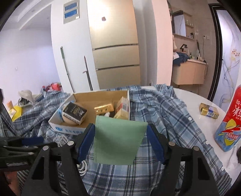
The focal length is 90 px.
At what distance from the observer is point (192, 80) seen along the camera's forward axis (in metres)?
1.17

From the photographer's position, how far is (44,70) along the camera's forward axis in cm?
218.7

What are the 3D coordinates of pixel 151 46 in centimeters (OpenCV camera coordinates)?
(45.5, -78.1, 112.1)

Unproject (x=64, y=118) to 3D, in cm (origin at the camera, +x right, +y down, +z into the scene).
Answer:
(-17.0, 5.5, 24.2)

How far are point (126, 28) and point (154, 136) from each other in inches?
42.24

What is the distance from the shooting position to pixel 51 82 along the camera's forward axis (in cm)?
260.0

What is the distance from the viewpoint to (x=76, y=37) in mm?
1172

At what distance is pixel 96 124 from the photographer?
4.52 inches

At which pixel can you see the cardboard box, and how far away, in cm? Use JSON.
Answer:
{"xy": [90, 105], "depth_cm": 35.1}

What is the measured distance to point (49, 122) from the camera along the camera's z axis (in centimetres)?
21.5

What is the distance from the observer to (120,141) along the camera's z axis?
0.388ft

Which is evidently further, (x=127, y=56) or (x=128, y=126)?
(x=127, y=56)

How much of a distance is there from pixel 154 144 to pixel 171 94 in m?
0.30

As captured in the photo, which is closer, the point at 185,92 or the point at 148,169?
the point at 148,169

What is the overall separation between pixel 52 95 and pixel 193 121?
24.52 inches

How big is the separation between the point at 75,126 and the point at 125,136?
0.665 feet

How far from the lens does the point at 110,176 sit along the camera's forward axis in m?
0.13

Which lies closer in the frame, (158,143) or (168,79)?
(158,143)
